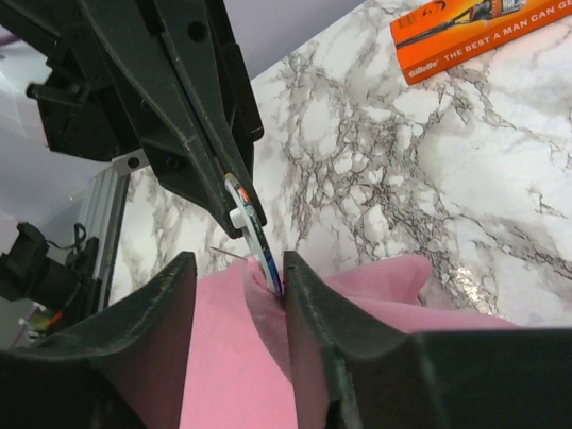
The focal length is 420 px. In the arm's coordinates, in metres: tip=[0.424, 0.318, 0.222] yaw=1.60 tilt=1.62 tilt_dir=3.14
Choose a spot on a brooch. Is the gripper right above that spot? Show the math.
Brooch: pixel (255, 222)
Spot straight below the gripper: (411, 411)
Error right in the picture ≈ 0.017 m, ignoring height (the point only appears left of the landing spot because of the viewpoint)
Error up in the picture ≈ -0.002 m
Picture right, in the arm's axes = (cos(yaw), sin(yaw)) = (cos(1.60), sin(1.60)) = (-0.029, 1.000)
Picture up, in the arm's axes = (-sin(yaw), cos(yaw)) = (-1.000, -0.029)
Move = error right × picture right + error up × picture up = 0.017 × (-0.029, 1.000) + (-0.002) × (-1.000, -0.029) = (0.002, 0.017) m
New position = tip + move = (0.424, 0.318) + (0.002, 0.017) = (0.426, 0.335) m
Distance to move = √(0.002² + 0.017²) = 0.017 m
Lined up (within 0.02 m)? 0.017 < 0.02, so yes
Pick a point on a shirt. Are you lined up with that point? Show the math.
Shirt: pixel (222, 374)
Spot straight below the gripper: (411, 411)
Error right in the picture ≈ -0.160 m
Error up in the picture ≈ 0.061 m
Picture right, in the arm's axes = (cos(yaw), sin(yaw)) = (cos(1.60), sin(1.60)) = (-0.029, 1.000)
Picture up, in the arm's axes = (-sin(yaw), cos(yaw)) = (-1.000, -0.029)
Move = error right × picture right + error up × picture up = -0.160 × (-0.029, 1.000) + 0.061 × (-1.000, -0.029) = (-0.056, -0.162) m
New position = tip + move = (0.424, 0.318) + (-0.056, -0.162) = (0.368, 0.156) m
Distance to move = √((-0.056)² + (-0.162)²) = 0.171 m
Lined up (within 0.02 m)? 0.171 ≥ 0.02, so no
